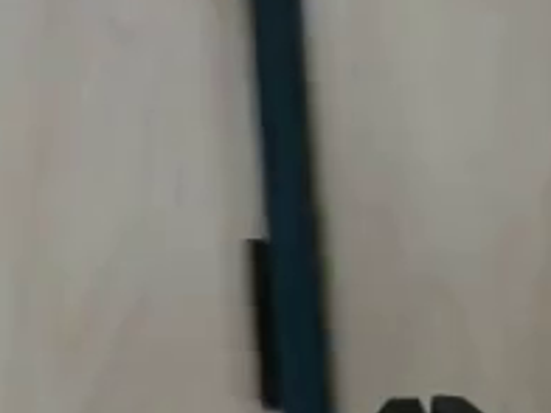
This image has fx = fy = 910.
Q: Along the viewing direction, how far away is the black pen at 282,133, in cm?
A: 15.9
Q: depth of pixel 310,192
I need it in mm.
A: 158
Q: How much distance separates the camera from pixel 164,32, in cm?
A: 16.3
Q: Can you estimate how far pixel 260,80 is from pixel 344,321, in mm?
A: 44
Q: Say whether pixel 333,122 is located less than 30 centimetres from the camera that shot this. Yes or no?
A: yes
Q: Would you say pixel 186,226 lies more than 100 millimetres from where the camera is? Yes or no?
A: yes
